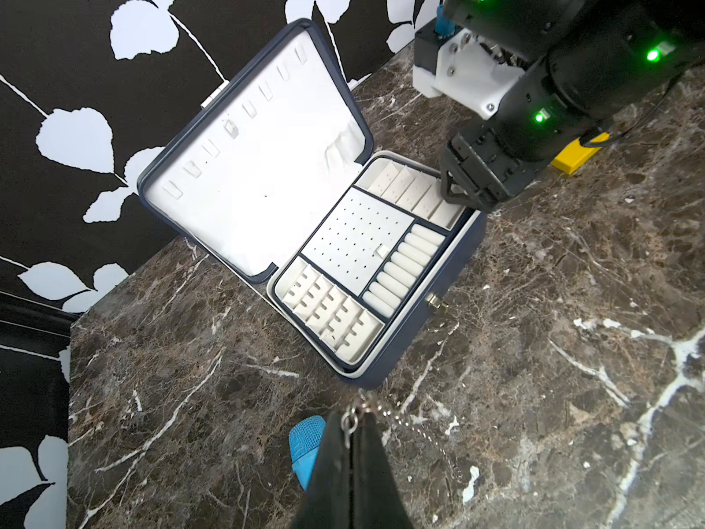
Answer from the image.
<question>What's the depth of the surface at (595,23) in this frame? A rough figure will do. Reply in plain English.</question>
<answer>The surface at (595,23) appears at a camera distance of 0.14m.</answer>
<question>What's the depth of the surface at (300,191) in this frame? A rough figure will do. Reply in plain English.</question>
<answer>The surface at (300,191) appears at a camera distance of 0.37m.</answer>
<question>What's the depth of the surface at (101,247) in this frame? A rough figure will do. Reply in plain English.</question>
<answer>The surface at (101,247) appears at a camera distance of 0.55m.</answer>
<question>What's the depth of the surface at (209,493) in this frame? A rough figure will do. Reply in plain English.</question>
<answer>The surface at (209,493) appears at a camera distance of 0.35m.</answer>
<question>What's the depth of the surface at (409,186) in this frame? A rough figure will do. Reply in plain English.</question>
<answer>The surface at (409,186) appears at a camera distance of 0.35m.</answer>
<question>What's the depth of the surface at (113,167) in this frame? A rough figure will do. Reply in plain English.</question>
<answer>The surface at (113,167) appears at a camera distance of 0.49m.</answer>
